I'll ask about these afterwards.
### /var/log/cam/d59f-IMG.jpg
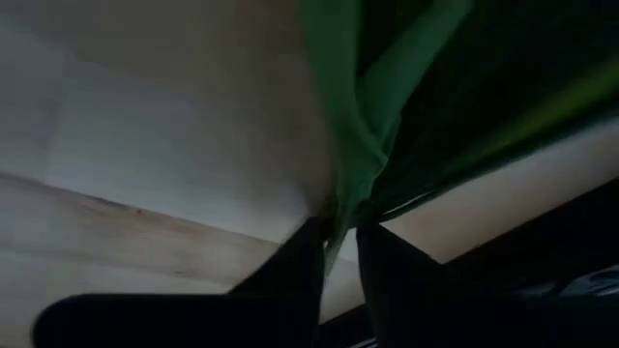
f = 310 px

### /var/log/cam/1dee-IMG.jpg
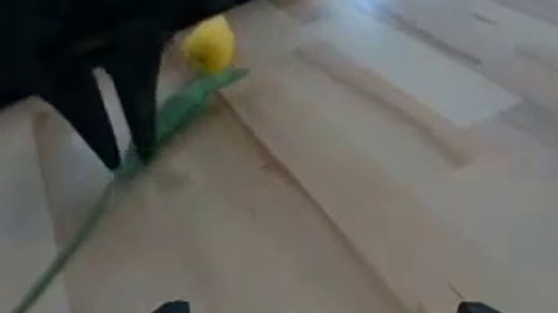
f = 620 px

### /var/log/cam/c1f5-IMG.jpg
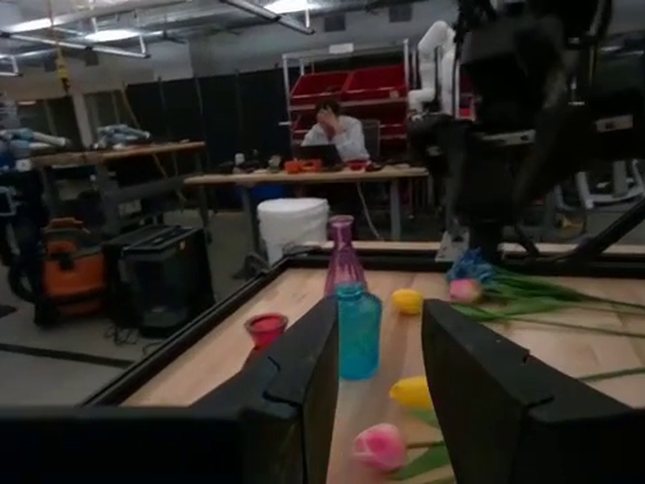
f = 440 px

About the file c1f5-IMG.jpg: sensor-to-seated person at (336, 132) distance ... 324.9 cm
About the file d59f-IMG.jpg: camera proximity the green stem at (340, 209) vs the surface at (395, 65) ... The surface at (395, 65)
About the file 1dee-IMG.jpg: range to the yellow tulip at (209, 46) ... 47.0 cm
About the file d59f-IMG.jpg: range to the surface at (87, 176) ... 7.9 cm
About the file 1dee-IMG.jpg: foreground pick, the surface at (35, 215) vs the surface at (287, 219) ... The surface at (287, 219)
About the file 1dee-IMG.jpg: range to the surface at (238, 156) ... 38.1 cm
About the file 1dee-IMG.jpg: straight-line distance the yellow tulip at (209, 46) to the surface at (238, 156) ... 12.3 cm
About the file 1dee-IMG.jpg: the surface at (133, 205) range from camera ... 36.6 cm
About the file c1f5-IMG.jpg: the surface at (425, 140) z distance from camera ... 39.8 cm
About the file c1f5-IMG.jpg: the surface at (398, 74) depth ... 357.1 cm
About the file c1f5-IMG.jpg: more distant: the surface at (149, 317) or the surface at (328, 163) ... The surface at (328, 163)
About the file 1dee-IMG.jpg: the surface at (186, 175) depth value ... 37.9 cm
